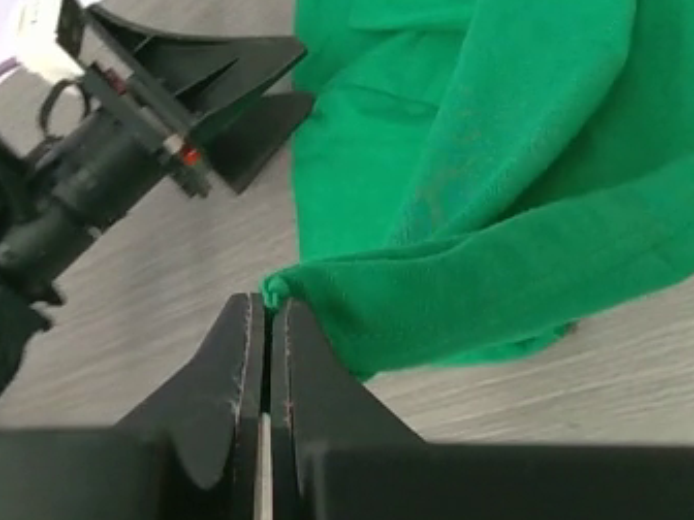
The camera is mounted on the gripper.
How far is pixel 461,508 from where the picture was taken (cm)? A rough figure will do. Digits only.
3
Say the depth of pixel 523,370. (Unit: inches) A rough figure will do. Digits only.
16
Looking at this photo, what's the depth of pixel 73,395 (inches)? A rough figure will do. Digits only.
25
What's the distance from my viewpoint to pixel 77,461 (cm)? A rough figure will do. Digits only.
3
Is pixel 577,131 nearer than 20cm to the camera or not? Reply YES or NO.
NO.
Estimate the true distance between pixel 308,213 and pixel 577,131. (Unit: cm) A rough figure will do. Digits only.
26
